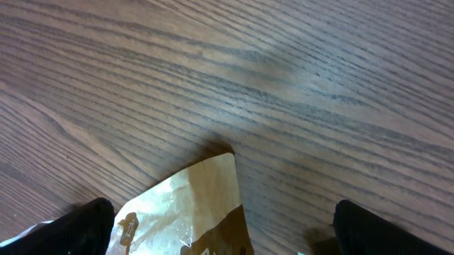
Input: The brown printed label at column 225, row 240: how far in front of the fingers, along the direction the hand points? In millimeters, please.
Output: 38 mm.
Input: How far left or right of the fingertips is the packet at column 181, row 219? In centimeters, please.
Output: 2.7 cm left.
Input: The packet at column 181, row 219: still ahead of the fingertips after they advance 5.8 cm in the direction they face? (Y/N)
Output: N.
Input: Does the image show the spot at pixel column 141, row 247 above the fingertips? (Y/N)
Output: N.
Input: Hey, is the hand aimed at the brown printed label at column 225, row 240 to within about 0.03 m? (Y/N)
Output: N.
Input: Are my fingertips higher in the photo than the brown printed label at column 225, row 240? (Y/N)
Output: Y.
